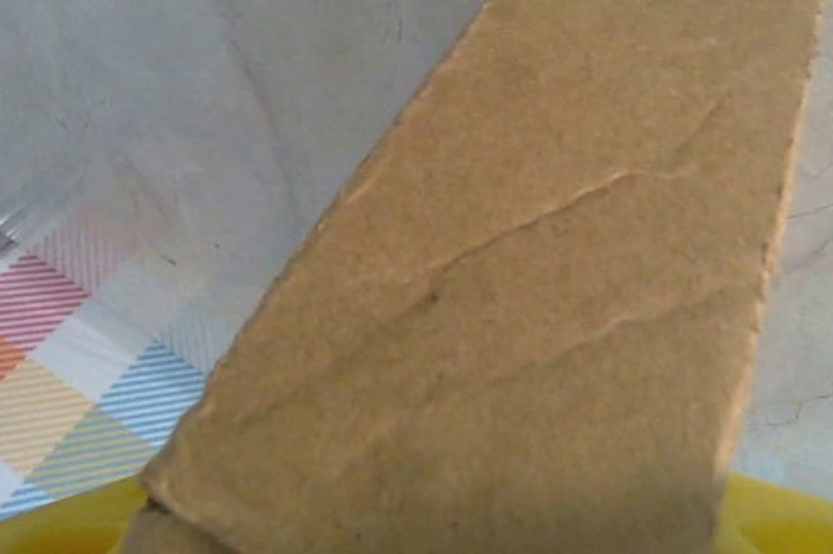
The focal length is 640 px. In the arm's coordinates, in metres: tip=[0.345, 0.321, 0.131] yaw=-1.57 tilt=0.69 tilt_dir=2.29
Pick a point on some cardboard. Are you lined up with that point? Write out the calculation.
Cardboard: pixel (553, 293)
Going straight down, the gripper lands at: (671, 73)
Error right in the picture ≈ 0.008 m, ignoring height (the point only appears left of the landing spot because of the viewpoint)
Error up in the picture ≈ 0.039 m, ignoring height (the point only appears below the landing spot because of the viewpoint)
Picture right, in the arm's axes = (cos(yaw), sin(yaw)) = (cos(-1.57), sin(-1.57)) = (0.001, -1.000)
Picture up, in the arm's axes = (-sin(yaw), cos(yaw)) = (1.000, 0.001)
Move = error right × picture right + error up × picture up = 0.008 × (0.001, -1.000) + 0.039 × (1.000, 0.001) = (0.039, -0.008) m
Target = tip + move = (0.345, 0.321) + (0.039, -0.008) = (0.384, 0.313) m
Distance to move = √(0.039² + (-0.008)²) = 0.040 m
Lined up (within 0.02 m)? 0.040 ≥ 0.02, so no
